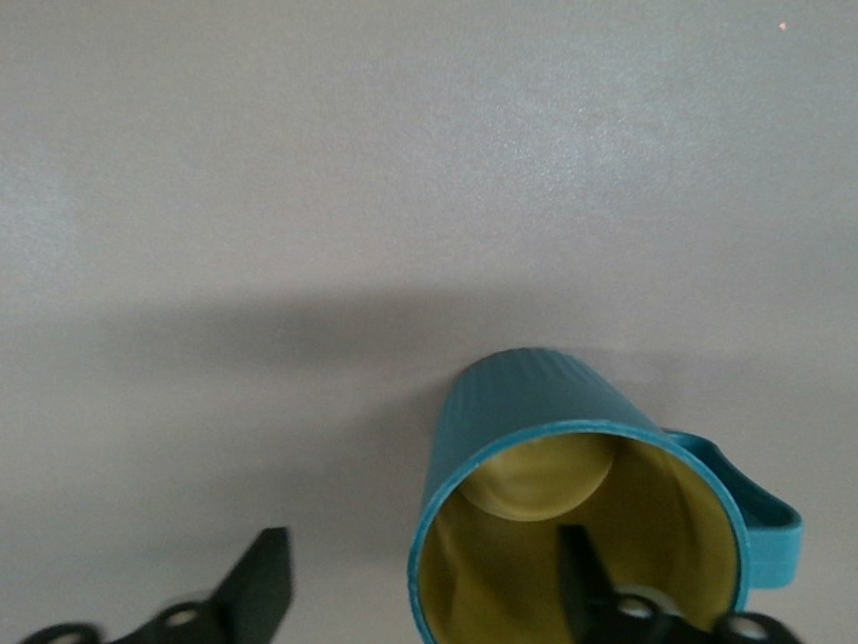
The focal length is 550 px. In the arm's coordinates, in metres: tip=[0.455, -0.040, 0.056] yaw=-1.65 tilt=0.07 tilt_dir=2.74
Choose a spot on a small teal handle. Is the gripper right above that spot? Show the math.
Small teal handle: pixel (775, 526)
Where the gripper would land: (423, 544)
Error right in the image ≈ 0.094 m
Error up in the image ≈ 0.013 m
Image right, in the arm's axes = (cos(yaw), sin(yaw)) = (cos(-1.65), sin(-1.65)) = (-0.079, -0.997)
Image up, in the arm's axes = (-sin(yaw), cos(yaw)) = (0.997, -0.079)
Move = error right · image right + error up · image up = 0.094 · (-0.079, -0.997) + 0.013 · (0.997, -0.079) = (0.006, -0.095) m
New position = tip + move = (0.455, -0.040) + (0.006, -0.095) = (0.461, -0.135) m
Distance to move = √(0.006² + (-0.095)²) = 0.095 m
Lined up (within 0.02 m)? 0.095 ≥ 0.02, so no
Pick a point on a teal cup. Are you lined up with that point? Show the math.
Teal cup: pixel (506, 430)
Where the gripper would land: (423, 544)
Error right in the image ≈ 0.023 m
Error up in the image ≈ 0.044 m
Image right, in the arm's axes = (cos(yaw), sin(yaw)) = (cos(-1.65), sin(-1.65)) = (-0.079, -0.997)
Image up, in the arm's axes = (-sin(yaw), cos(yaw)) = (0.997, -0.079)
Move = error right · image right + error up · image up = 0.023 · (-0.079, -0.997) + 0.044 · (0.997, -0.079) = (0.042, -0.026) m
New position = tip + move = (0.455, -0.040) + (0.042, -0.026) = (0.497, -0.066) m
Distance to move = √(0.042² + (-0.026)²) = 0.049 m
Lined up (within 0.02 m)? 0.049 ≥ 0.02, so no
